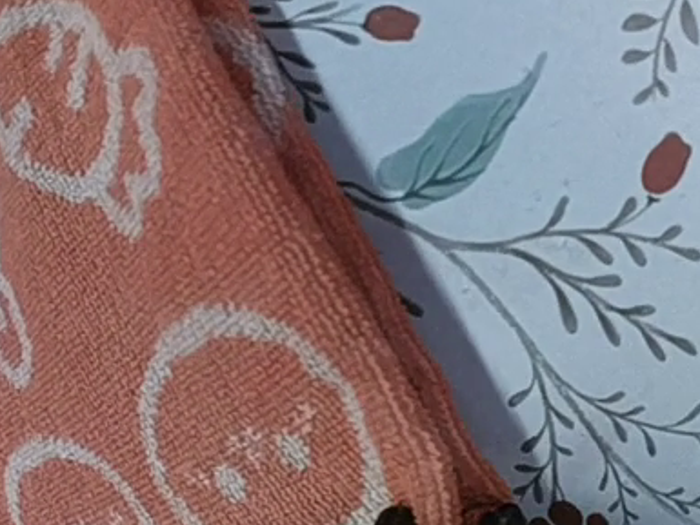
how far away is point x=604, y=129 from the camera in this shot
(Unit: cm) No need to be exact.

~8 cm.

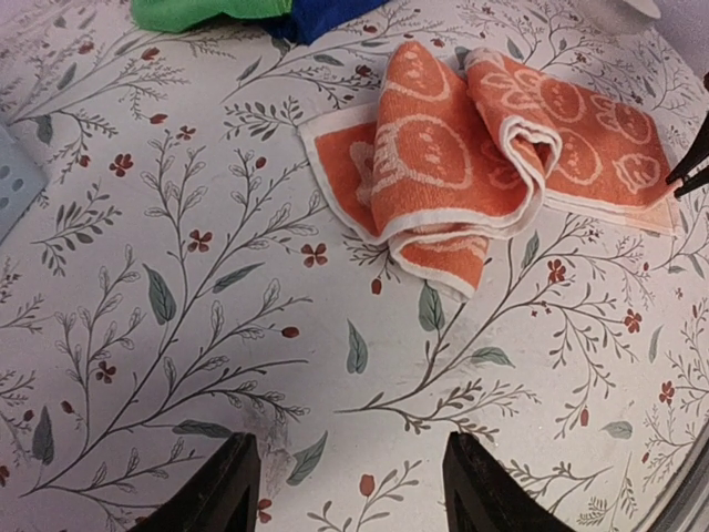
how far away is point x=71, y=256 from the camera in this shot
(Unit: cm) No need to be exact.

~18 cm.

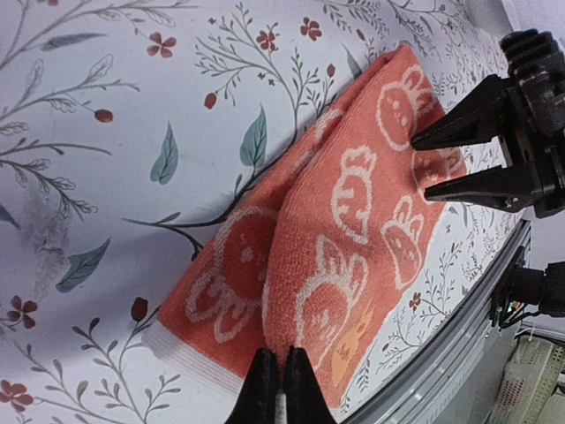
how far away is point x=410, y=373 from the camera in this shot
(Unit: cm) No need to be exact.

~27 cm.

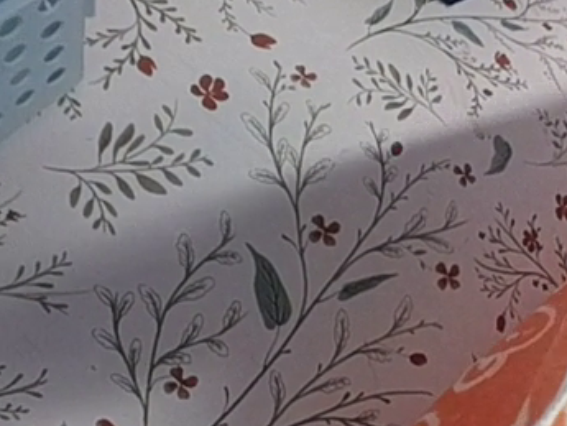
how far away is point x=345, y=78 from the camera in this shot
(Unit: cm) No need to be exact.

~27 cm.

